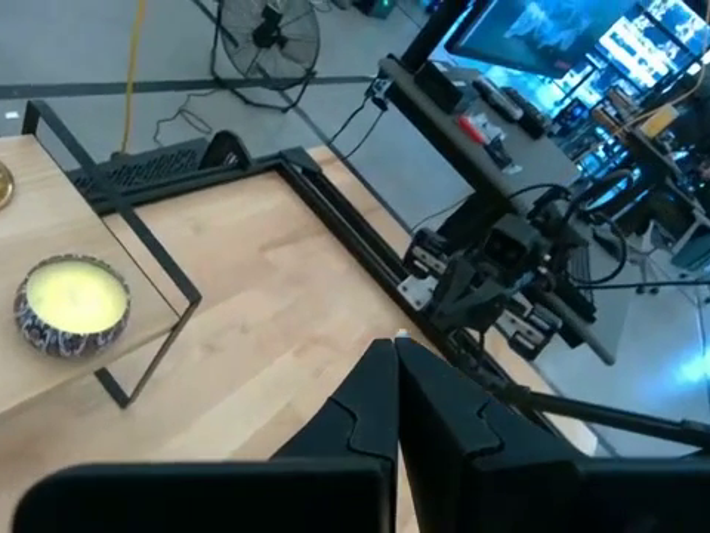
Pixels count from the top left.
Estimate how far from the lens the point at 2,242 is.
306 millimetres from the camera.

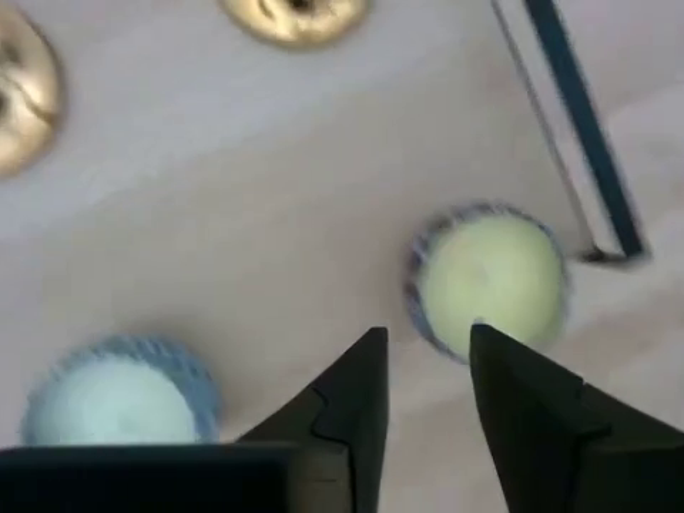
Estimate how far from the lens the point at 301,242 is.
188 millimetres from the camera.

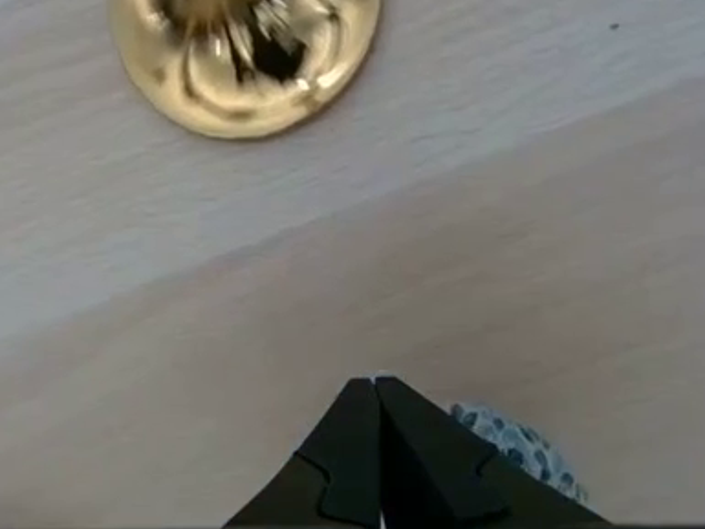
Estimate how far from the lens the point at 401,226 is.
140 millimetres from the camera.

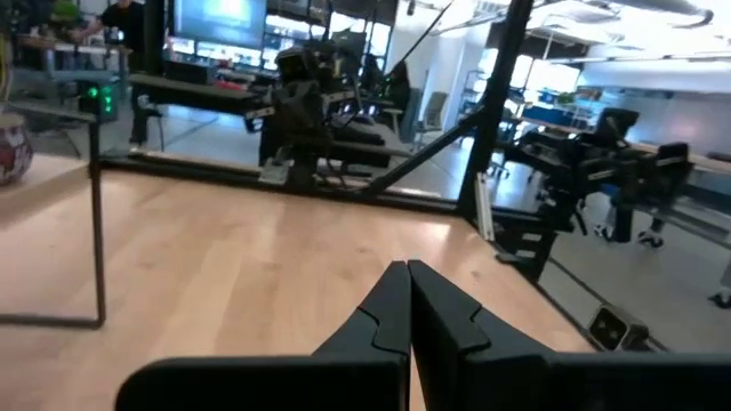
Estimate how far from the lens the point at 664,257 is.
3289 millimetres from the camera.

